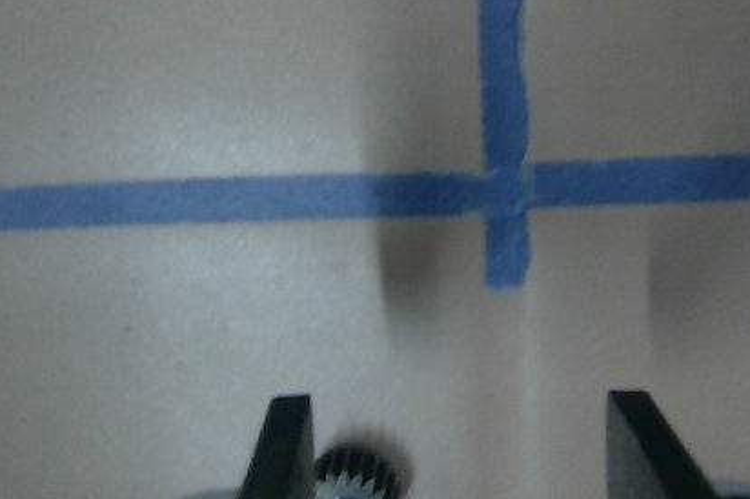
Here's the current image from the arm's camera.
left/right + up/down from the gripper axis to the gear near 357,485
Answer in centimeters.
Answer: 2.0 to the left, then 2.5 down
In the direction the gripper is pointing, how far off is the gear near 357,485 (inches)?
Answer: 1.1
